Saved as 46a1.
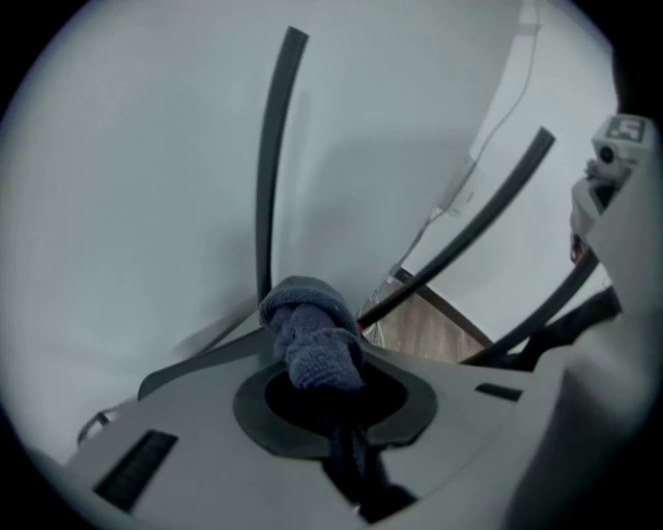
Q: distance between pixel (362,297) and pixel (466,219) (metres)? Pixel (466,219) lies at a distance from pixel (362,297) of about 0.834 meters.
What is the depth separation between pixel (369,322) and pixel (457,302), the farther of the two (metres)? The depth gap between pixel (369,322) and the farther pixel (457,302) is 0.643 meters.
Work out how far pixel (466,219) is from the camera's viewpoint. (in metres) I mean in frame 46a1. The camera sees pixel (466,219) at a depth of 0.611 meters.
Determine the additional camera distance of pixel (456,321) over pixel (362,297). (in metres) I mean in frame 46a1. Compared with pixel (362,297), pixel (456,321) is farther from the lens by 0.674 meters.
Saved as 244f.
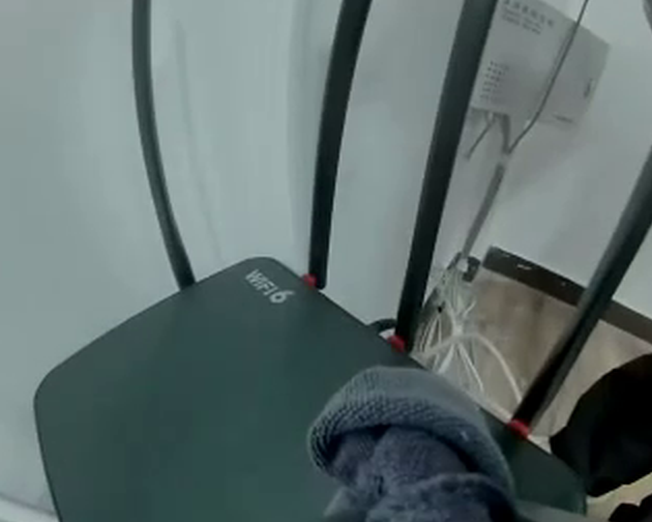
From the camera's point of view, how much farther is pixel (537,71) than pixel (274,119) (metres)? From the camera, pixel (537,71) is more distant than pixel (274,119) by 0.226 meters.
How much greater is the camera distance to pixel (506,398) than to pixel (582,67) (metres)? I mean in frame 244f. Subtracting the depth of pixel (582,67) from that of pixel (506,398) gives 0.141 meters.
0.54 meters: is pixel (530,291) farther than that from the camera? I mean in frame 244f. Yep.
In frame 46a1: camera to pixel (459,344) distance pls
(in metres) The range from the camera to pixel (459,344) is 0.713 meters.
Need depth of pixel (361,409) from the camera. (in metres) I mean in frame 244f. The distance from the camera to pixel (361,409) comes out to 0.083 meters.
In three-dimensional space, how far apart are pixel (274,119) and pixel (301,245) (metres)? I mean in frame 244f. The real-world distance between pixel (274,119) and pixel (301,245) is approximately 0.081 meters.
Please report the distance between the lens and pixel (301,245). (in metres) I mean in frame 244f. The camera is separated from pixel (301,245) by 0.226 meters.
